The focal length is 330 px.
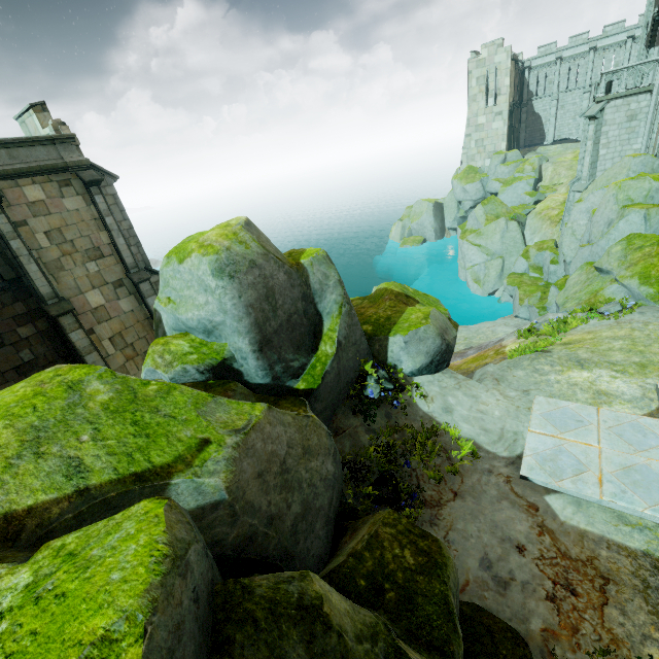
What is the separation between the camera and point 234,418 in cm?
389

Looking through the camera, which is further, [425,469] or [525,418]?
[525,418]

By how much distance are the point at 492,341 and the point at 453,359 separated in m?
2.36

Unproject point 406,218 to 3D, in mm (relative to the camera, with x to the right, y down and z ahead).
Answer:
(11844, -17091, 50875)

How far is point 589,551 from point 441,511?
2125mm

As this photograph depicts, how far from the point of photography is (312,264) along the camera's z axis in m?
6.76

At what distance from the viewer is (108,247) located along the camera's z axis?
15.8 meters

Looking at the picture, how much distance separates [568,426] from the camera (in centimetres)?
671

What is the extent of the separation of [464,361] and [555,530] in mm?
8987

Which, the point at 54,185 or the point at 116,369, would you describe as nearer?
the point at 54,185

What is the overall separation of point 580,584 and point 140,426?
6.18 m

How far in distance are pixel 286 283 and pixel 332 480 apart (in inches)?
140

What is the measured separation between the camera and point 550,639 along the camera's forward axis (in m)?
4.20

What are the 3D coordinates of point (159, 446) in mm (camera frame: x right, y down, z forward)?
(-1705, 1169, 3297)

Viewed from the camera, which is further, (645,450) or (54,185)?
(54,185)

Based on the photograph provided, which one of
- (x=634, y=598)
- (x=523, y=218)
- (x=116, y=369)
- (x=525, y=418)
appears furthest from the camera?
(x=523, y=218)

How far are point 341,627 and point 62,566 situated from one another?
1.83 m

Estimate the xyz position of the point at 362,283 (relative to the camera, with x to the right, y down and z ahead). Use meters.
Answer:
(6.94, -9.50, 68.31)

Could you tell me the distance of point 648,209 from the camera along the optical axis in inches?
549

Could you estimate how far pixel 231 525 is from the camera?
3.14 m

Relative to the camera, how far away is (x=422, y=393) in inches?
306

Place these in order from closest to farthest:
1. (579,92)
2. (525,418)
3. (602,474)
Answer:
(602,474), (525,418), (579,92)

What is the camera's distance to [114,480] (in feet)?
9.71
